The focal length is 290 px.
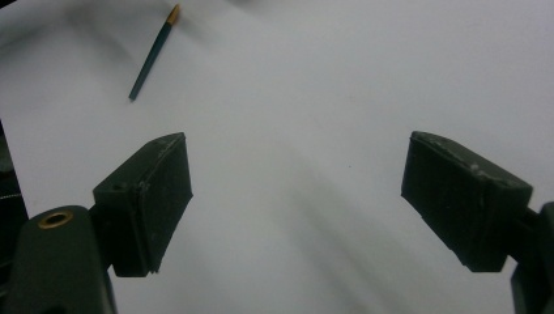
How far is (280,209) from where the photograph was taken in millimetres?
177

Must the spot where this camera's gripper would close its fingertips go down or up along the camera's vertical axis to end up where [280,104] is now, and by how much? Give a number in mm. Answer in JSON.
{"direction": "up", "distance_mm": 48}

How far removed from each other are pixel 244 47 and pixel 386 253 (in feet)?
0.703

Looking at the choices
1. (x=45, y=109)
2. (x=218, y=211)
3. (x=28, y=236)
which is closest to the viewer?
(x=28, y=236)

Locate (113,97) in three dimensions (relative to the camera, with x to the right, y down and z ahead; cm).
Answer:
(-15.3, -5.5, 26.4)

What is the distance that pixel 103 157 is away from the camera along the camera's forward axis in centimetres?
22.5

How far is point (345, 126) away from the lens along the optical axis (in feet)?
0.661

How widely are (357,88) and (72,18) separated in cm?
37.8

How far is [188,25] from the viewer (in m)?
0.308

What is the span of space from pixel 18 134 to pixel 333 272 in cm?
30.0

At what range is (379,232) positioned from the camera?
0.158 metres

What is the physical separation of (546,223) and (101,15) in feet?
1.479

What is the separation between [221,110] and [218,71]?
4.9cm

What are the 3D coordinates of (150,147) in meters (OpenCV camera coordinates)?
(-0.039, -0.003, 0.088)

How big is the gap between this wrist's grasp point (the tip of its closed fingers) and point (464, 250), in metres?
0.059

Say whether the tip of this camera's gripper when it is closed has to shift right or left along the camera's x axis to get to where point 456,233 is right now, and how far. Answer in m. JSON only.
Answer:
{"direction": "right", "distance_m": 0.042}

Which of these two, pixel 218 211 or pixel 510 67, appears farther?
pixel 510 67

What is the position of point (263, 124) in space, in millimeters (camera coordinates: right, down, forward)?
(-10, -24, 215)

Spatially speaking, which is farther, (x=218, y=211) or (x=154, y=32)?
(x=154, y=32)

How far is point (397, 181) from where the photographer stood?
0.173 m

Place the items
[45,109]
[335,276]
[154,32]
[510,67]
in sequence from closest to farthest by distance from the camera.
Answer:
[335,276]
[510,67]
[45,109]
[154,32]

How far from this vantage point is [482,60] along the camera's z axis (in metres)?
0.212

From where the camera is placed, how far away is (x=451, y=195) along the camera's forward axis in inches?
3.16

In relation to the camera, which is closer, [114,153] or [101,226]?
[101,226]

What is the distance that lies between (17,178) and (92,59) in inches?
5.69

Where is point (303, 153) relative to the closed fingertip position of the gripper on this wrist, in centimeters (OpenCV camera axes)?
(1.0, -0.9, 8.3)

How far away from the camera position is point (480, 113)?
0.618 feet
